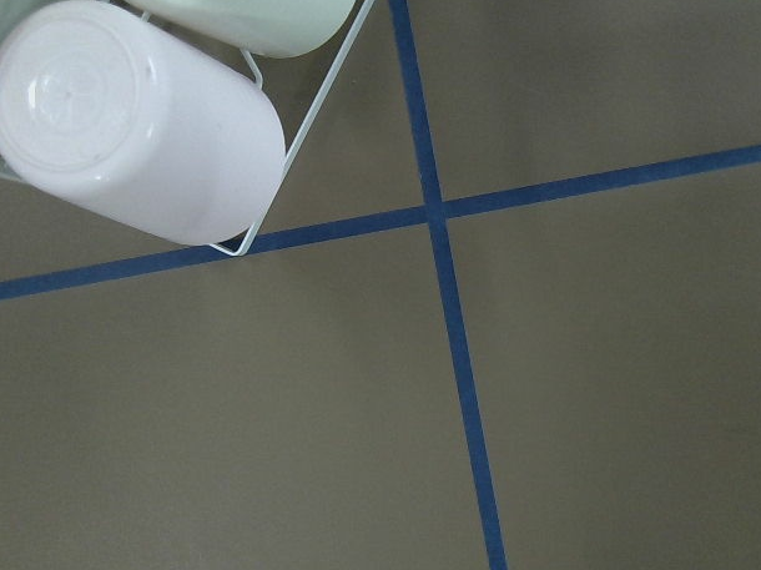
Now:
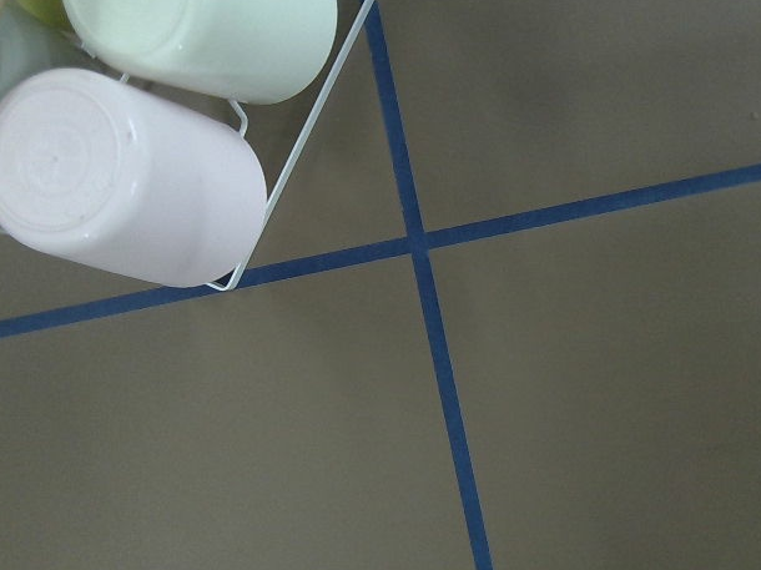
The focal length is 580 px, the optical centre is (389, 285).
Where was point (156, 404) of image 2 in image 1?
[163, 371]
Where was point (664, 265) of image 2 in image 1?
[687, 241]
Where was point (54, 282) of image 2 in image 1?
[59, 243]
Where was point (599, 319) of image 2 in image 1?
[619, 295]
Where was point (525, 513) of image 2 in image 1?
[537, 490]
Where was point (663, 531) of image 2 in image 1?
[676, 513]
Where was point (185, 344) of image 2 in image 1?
[193, 310]
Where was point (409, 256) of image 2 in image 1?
[427, 225]
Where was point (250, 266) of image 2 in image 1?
[262, 231]
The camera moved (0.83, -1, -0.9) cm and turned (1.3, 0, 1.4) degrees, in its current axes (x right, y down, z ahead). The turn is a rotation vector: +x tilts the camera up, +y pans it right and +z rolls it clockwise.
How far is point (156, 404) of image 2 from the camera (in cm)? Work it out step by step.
Match in image 1: (163, 371)
Lens distortion: small
With the camera's turn undone = (163, 371) rotated by (-1.3, 0, -1.4) degrees = (164, 390)
Parallax in y = 390 - 404 = -14 px
Pixels from centre = 390 - 285 = 105 px
Depth = (focal length × move down - pixels from centre × move ahead) / parallax = (580 × (-1) - 105 × (-0.9)) / (-14) = (-580 - (-94.5)) / (-14) = -485.5 / (-14) = 34.7 cm
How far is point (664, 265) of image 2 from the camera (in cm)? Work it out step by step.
Match in image 1: (687, 241)
Lens distortion: small
With the camera's turn undone = (687, 241) rotated by (-1.3, 0, -1.4) degrees = (686, 247)
Parallax in x = 686 - 664 = 22 px
Pixels from centre = 686 - 389 = 297 px
Depth = (focal length × move right - pixels from centre × move ahead) / parallax = (580 × 0.83 - 297 × (-0.9)) / 22 = (481.4 - (-267.3)) / 22 = 748.7 / 22 = 34.0 cm
